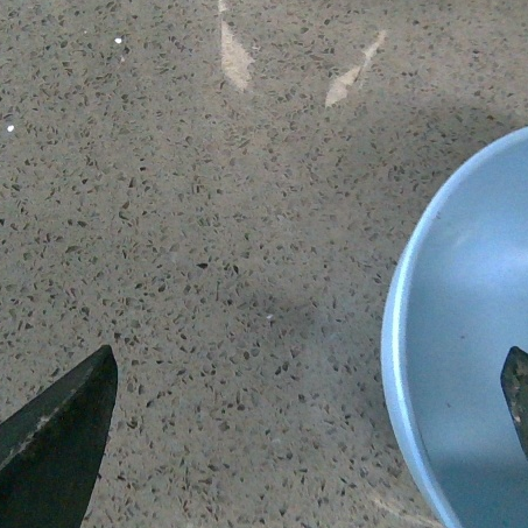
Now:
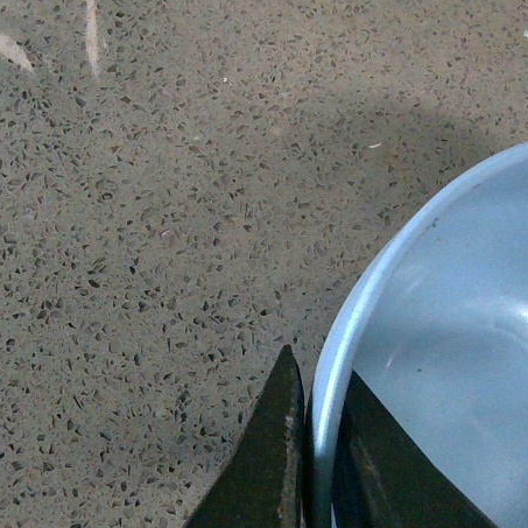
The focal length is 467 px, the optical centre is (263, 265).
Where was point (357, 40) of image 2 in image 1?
out of view
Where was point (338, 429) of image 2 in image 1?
on the gripper
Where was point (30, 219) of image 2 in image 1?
hidden
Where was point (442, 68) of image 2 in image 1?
out of view
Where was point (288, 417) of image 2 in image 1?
on the gripper
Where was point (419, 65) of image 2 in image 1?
out of view
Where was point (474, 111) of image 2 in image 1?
out of view
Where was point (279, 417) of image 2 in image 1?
on the gripper
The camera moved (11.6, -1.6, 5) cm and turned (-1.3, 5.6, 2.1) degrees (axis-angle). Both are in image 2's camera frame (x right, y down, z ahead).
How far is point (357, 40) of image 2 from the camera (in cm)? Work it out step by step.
Match in image 1: out of view, so can't triangulate
Depth ≈ 17.3 cm
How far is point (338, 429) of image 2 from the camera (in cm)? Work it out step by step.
Match in image 1: it moves with the camera, so can't triangulate
Depth ≈ 7.4 cm
